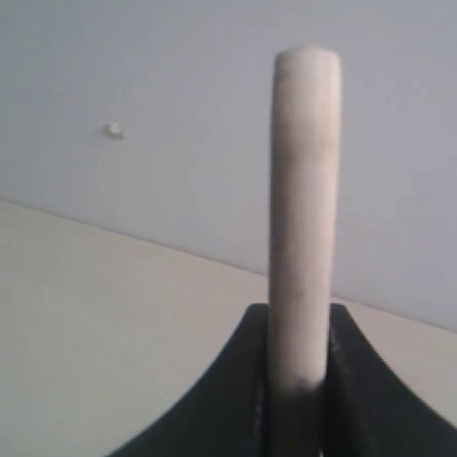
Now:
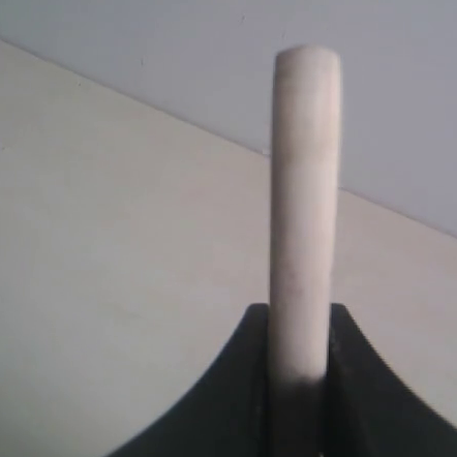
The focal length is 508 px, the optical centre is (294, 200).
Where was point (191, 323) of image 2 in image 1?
hidden
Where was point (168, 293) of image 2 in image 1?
hidden
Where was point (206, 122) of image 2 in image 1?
[252, 264]
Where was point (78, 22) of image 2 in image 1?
[139, 193]
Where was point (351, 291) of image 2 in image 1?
hidden
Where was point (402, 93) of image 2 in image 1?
[427, 216]
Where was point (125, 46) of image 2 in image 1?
[180, 207]
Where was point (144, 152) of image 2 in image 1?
[201, 297]
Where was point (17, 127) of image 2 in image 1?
[89, 288]
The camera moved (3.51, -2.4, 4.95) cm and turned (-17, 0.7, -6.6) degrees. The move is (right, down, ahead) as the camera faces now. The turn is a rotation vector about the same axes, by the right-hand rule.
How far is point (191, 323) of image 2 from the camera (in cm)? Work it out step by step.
In image 1: hidden, so can't triangulate
Depth by eye ~ 36.0 cm
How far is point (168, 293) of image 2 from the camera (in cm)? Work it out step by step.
In image 1: hidden, so can't triangulate
Depth by eye ~ 37.3 cm
